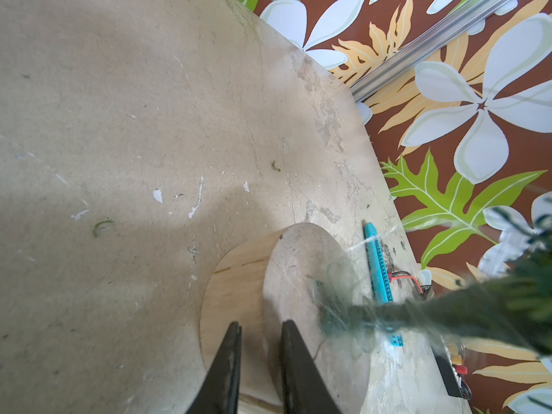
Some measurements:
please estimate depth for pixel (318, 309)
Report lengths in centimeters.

11.9 centimeters

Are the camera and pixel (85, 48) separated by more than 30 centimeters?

no

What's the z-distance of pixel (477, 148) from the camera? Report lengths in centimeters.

47.3 centimeters

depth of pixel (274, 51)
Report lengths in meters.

0.305 meters

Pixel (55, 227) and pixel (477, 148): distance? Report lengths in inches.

24.5 inches

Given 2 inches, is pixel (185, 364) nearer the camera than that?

no

